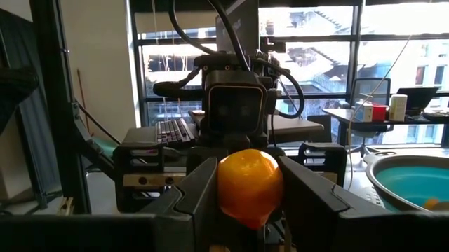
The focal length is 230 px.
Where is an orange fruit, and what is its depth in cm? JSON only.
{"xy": [250, 174], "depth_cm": 8.5}
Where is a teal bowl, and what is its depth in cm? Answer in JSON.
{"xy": [407, 177], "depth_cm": 32.3}
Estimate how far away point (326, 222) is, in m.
0.063
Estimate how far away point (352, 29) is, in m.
3.135
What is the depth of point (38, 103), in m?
2.228
